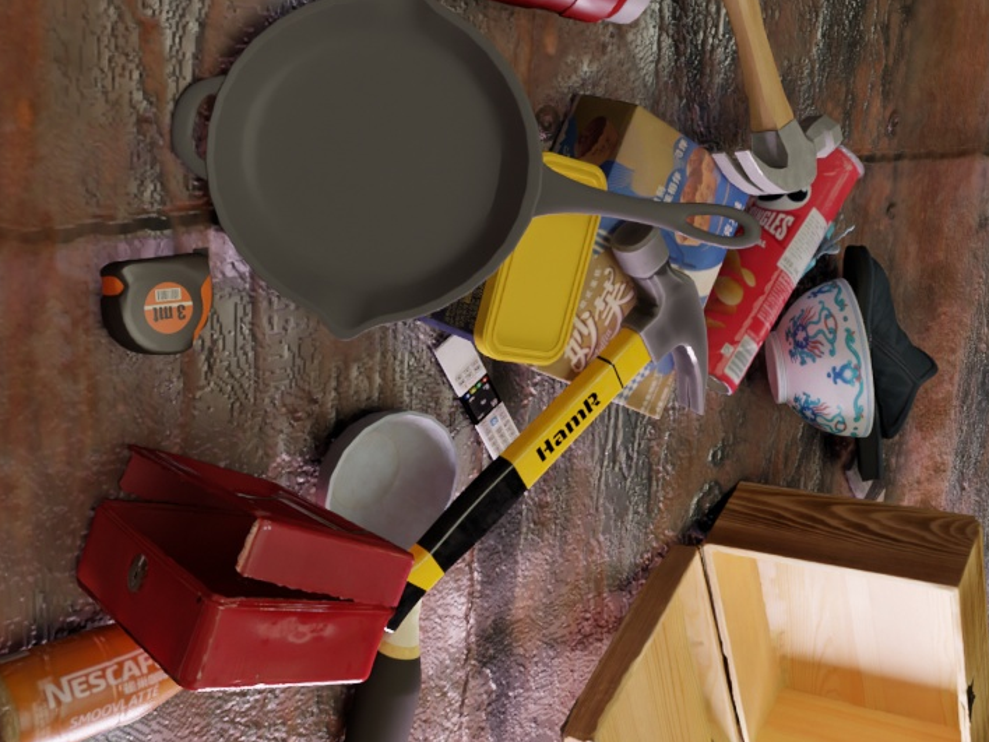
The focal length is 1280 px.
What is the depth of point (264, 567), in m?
0.69
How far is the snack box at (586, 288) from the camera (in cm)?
96.8
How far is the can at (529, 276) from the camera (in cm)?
85.6
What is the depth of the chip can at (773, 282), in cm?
109.3
